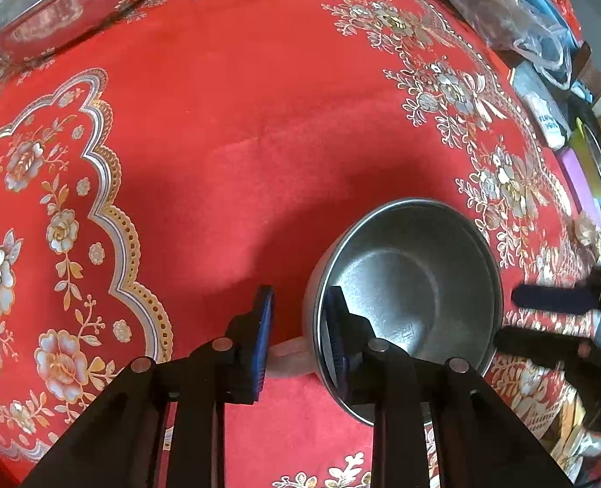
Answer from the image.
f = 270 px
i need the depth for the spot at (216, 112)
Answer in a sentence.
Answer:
In camera coordinates, the spot at (216, 112) has a depth of 14.5cm.
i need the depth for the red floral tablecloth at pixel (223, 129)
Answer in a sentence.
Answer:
In camera coordinates, the red floral tablecloth at pixel (223, 129) has a depth of 14.4cm.
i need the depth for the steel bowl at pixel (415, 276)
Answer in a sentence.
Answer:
In camera coordinates, the steel bowl at pixel (415, 276) has a depth of 13.7cm.
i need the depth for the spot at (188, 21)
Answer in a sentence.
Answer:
In camera coordinates, the spot at (188, 21) has a depth of 15.5cm.
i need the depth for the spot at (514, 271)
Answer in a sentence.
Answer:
In camera coordinates, the spot at (514, 271) has a depth of 17.1cm.
